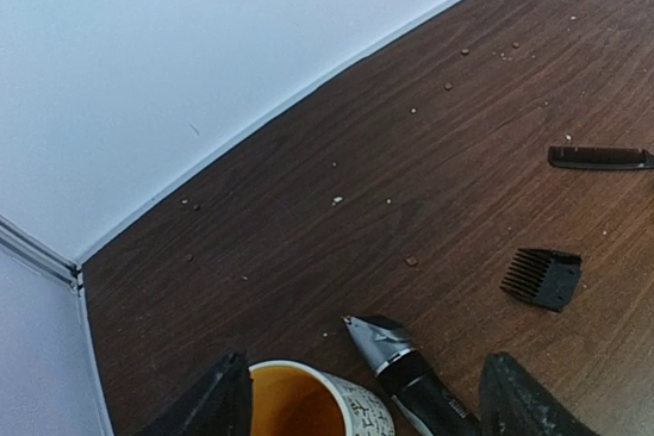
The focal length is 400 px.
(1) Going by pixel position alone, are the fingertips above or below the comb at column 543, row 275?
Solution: below
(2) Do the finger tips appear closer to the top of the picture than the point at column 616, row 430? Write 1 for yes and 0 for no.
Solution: 1
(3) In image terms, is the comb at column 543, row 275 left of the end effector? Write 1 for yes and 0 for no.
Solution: 0
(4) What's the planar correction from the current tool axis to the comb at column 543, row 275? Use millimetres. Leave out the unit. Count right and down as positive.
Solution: [148, 120]
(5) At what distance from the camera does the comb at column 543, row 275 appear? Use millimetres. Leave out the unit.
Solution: 304
